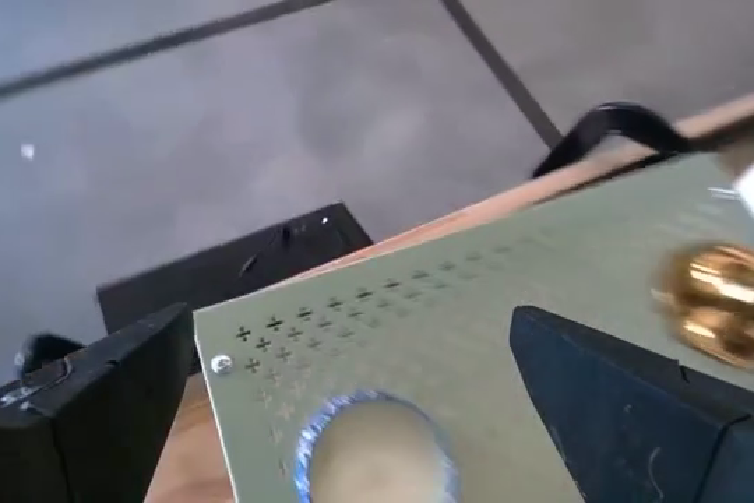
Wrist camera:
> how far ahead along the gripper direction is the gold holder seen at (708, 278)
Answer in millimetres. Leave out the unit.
111
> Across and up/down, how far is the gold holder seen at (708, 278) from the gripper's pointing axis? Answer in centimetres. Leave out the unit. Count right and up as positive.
18.8, -3.2
